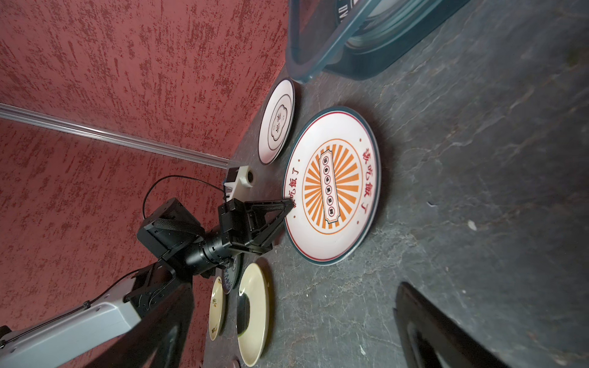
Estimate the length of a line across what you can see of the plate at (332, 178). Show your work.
Physical span ≈ 17.5 cm
Edge pixels: (314, 263), (349, 109)
Apparent span = √((349 − 314)² + (263 − 109)²) = 158 px
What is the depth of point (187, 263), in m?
0.331
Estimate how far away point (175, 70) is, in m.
0.570
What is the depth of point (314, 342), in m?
0.246
